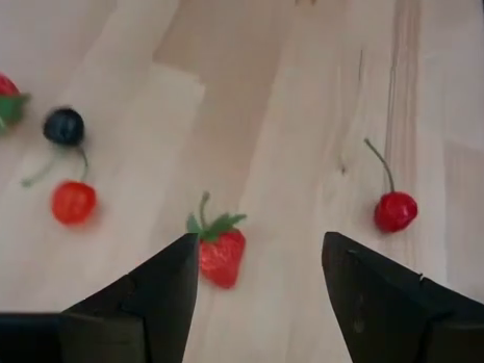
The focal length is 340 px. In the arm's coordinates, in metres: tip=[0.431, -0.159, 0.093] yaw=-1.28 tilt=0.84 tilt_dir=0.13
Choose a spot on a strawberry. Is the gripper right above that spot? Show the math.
Strawberry: at (221, 253)
Where the gripper would land: (212, 299)
Gap right in the picture ≈ 0.001 m
Gap up in the picture ≈ 0.018 m
Picture right, in the arm's axes = (cos(yaw), sin(yaw)) = (cos(-1.28), sin(-1.28)) = (0.287, -0.958)
Picture up, in the arm's axes = (-sin(yaw), cos(yaw)) = (0.958, 0.287)
Move = gap right × picture right + gap up × picture up = 0.001 × (0.287, -0.958) + 0.018 × (0.958, 0.287) = (0.018, 0.004) m
Target = tip + move = (0.431, -0.159) + (0.018, 0.004) = (0.449, -0.155) m
Distance to move = √(0.018² + 0.004²) = 0.018 m
Lined up (within 0.02 m)? 0.018 < 0.02, so yes
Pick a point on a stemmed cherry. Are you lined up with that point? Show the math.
Stemmed cherry: at (395, 209)
Where the gripper would land: (212, 299)
Gap right in the picture ≈ 0.113 m
Gap up in the picture ≈ 0.054 m
Picture right, in the arm's axes = (cos(yaw), sin(yaw)) = (cos(-1.28), sin(-1.28)) = (0.287, -0.958)
Picture up, in the arm's axes = (-sin(yaw), cos(yaw)) = (0.958, 0.287)
Move = gap right × picture right + gap up × picture up = 0.113 × (0.287, -0.958) + 0.054 × (0.958, 0.287) = (0.084, -0.093) m
Target = tip + move = (0.431, -0.159) + (0.084, -0.093) = (0.515, -0.252) m
Distance to move = √(0.084² + (-0.093)²) = 0.125 m
Lined up (within 0.02 m)? 0.125 ≥ 0.02, so no
